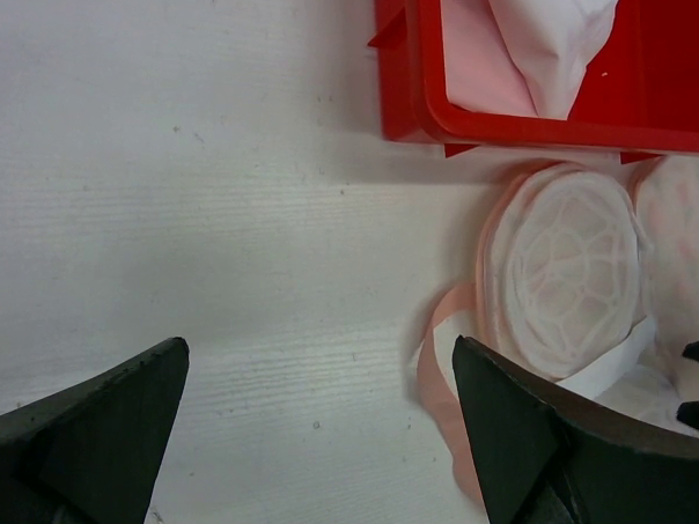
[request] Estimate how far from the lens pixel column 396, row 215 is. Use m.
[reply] 0.296
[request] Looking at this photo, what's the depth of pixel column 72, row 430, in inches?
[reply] 3.2
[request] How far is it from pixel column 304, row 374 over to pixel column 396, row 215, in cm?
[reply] 11.6
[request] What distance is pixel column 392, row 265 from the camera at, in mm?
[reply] 295
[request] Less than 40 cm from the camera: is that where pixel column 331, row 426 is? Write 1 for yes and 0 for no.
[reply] 1
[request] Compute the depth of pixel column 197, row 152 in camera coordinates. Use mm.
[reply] 250
